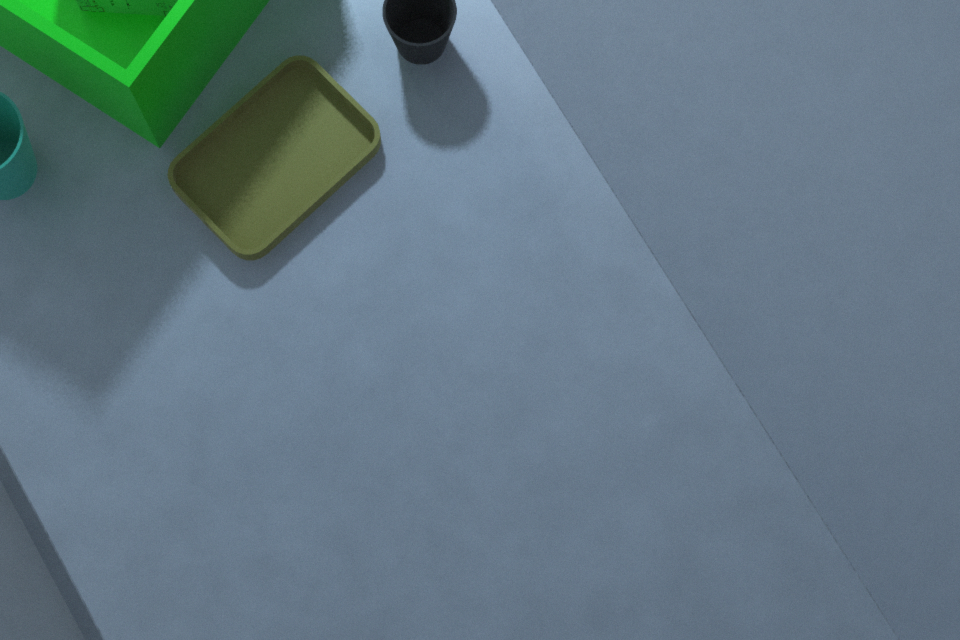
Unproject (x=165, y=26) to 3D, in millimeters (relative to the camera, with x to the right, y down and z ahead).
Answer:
(-290, -271, 1610)

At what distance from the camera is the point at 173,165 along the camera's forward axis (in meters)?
1.73

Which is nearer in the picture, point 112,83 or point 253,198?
point 112,83

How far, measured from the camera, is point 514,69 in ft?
5.86

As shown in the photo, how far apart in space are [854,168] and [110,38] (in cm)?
137.5

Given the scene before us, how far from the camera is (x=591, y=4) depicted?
2.82 metres

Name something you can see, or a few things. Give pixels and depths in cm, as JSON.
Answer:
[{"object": "cup", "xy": [420, 27], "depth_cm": 179.1}]

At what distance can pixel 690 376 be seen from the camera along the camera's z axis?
1712mm

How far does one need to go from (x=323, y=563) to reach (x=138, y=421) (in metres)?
0.23

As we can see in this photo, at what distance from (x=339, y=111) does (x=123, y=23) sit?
24.2cm

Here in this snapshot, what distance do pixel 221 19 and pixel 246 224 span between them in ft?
0.66

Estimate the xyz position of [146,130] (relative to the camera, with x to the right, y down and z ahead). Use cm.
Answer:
(-32.9, -18.7, 172.1)

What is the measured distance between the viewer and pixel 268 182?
1751mm

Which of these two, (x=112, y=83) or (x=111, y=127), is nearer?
(x=112, y=83)

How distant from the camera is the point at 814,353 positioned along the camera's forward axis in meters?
2.69

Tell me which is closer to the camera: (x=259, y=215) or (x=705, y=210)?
(x=259, y=215)

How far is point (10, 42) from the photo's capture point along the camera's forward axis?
68.45 inches

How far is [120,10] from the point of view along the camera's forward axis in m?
1.78
